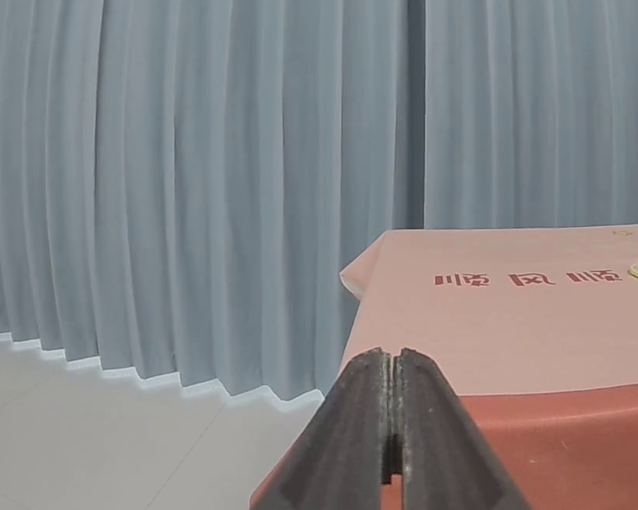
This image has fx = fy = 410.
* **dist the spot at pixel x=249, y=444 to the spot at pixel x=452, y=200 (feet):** 3.3
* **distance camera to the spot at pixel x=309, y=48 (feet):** 4.0
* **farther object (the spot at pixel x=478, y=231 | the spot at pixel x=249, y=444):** spot at pixel x=249, y=444
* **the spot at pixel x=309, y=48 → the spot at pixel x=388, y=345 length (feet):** 3.8
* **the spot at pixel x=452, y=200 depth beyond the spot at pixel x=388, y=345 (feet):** 2.9
